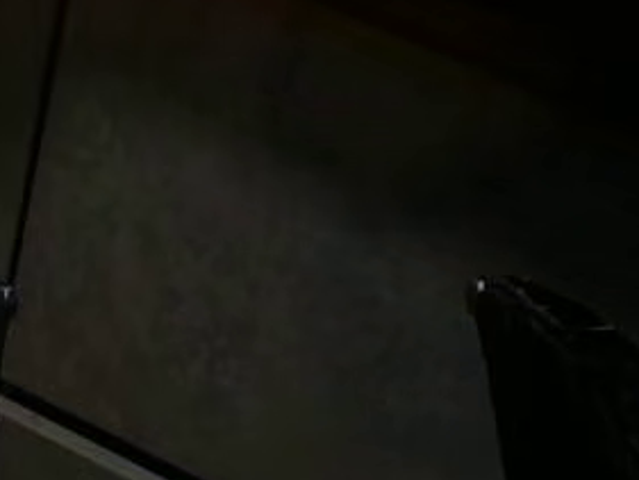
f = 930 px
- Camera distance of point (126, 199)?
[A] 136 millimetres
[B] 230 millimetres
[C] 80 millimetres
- [B]
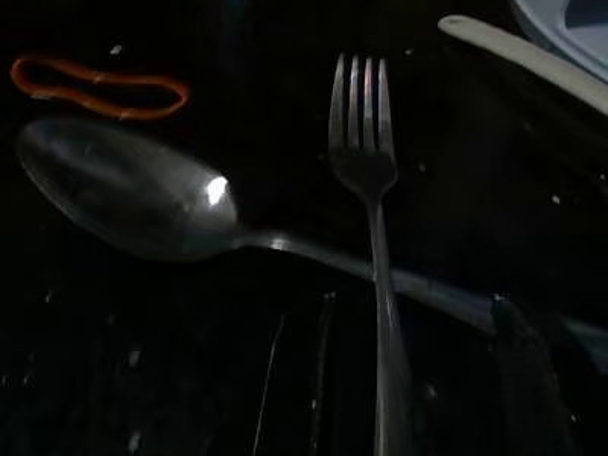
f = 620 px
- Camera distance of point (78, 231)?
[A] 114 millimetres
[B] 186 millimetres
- [B]
